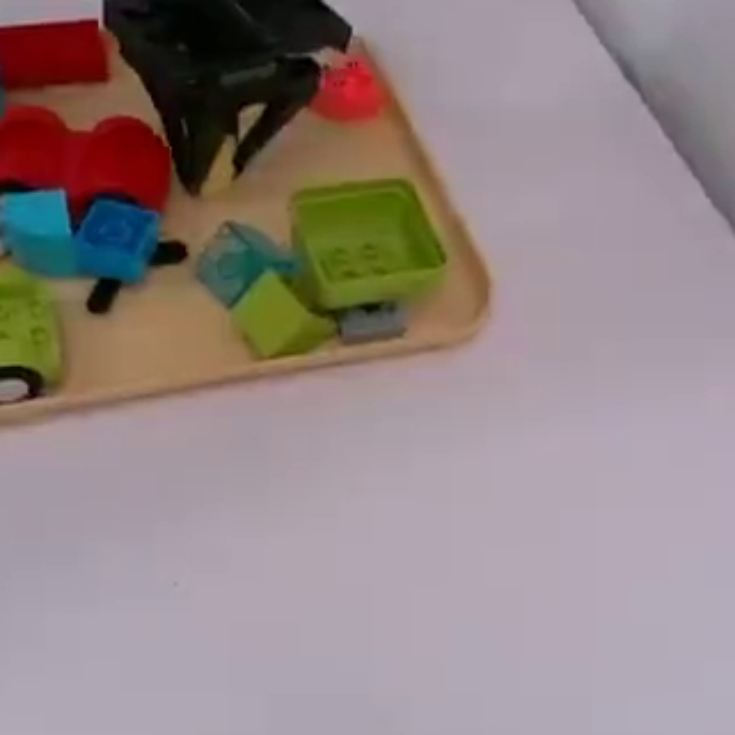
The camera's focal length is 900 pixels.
In this photo, is the gripper on the left or the right side of the green block located at (273, 319)? Answer: Right.
Which 3D move takes the wooden tray located at (166, 340) to the green block located at (273, 319), stated as camera left/right, up/down and forward/back distances? Roughly is fine. Answer: Right by 52 mm, up by 9 mm, back by 14 mm.
